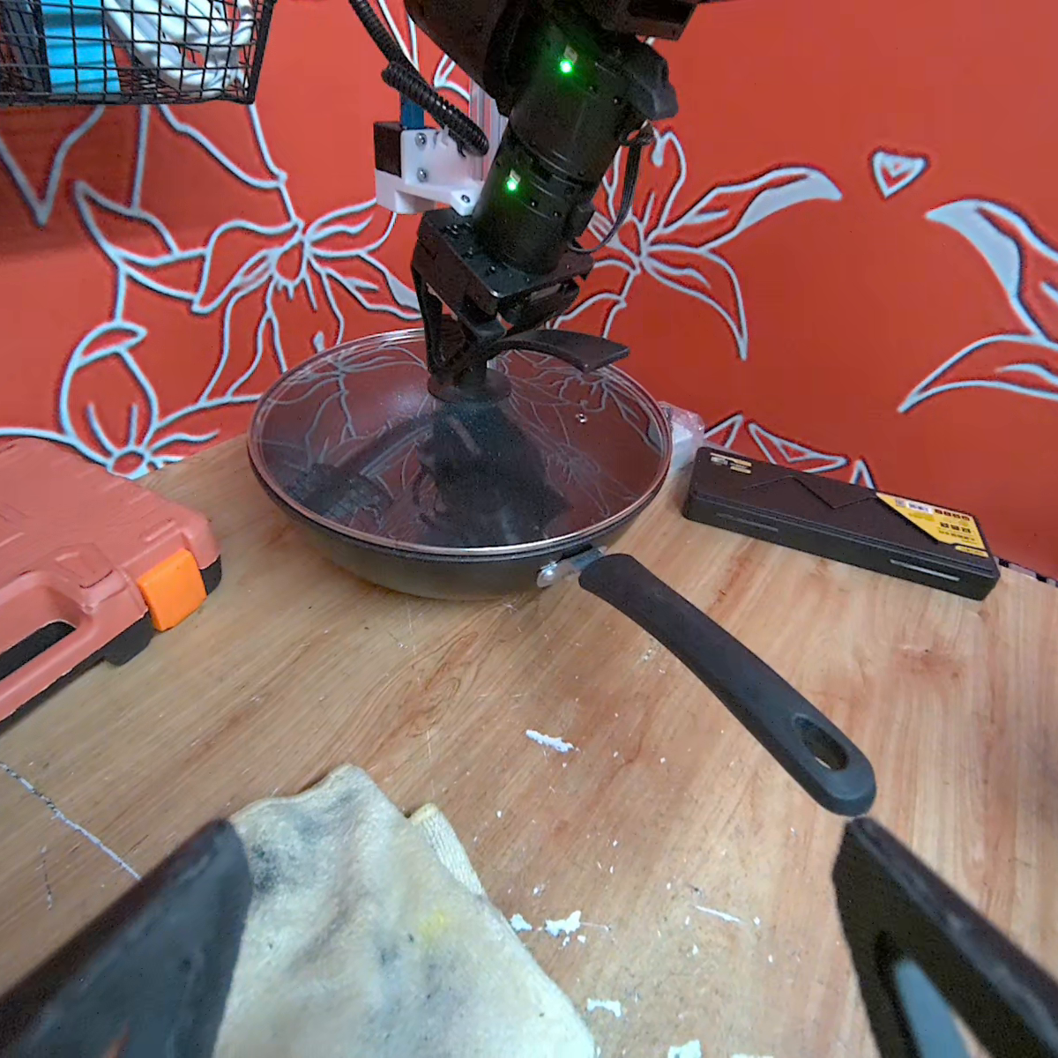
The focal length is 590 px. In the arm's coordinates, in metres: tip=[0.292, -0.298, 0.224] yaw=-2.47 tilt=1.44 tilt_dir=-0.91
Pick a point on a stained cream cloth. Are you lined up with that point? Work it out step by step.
Stained cream cloth: at (379, 926)
Spot straight below the gripper: below the picture
Gap right in the picture ≈ -0.053 m
Gap up in the picture ≈ 0.057 m
Picture right, in the arm's axes = (cos(yaw), sin(yaw)) = (cos(-2.47), sin(-2.47)) = (-0.783, -0.622)
Picture up, in the arm's axes = (-sin(yaw), cos(yaw)) = (0.622, -0.783)
Move = gap right * picture right + gap up * picture up = -0.053 * (-0.783, -0.622) + 0.057 * (0.622, -0.783) = (0.077, -0.012) m
Target = tip + move = (0.292, -0.298) + (0.077, -0.012) = (0.369, -0.310) m
Distance to move = sqrt(0.077^2 + (-0.012)^2) = 0.078 m
Lined up (within 0.02 m)? 0.078 >= 0.02, so no
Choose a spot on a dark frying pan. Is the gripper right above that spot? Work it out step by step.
Dark frying pan: at (444, 564)
Spot straight below the gripper: below the picture
Gap right in the picture ≈ -0.045 m
Gap up in the picture ≈ 0.211 m
Picture right, in the arm's axes = (cos(yaw), sin(yaw)) = (cos(-2.47), sin(-2.47)) = (-0.783, -0.622)
Picture up, in the arm's axes = (-sin(yaw), cos(yaw)) = (0.622, -0.783)
Move = gap right * picture right + gap up * picture up = -0.045 * (-0.783, -0.622) + 0.211 * (0.622, -0.783) = (0.166, -0.137) m
Target = tip + move = (0.292, -0.298) + (0.166, -0.137) = (0.458, -0.435) m
Distance to move = sqrt(0.166^2 + (-0.137)^2) = 0.215 m
Lined up (within 0.02 m)? 0.215 >= 0.02, so no
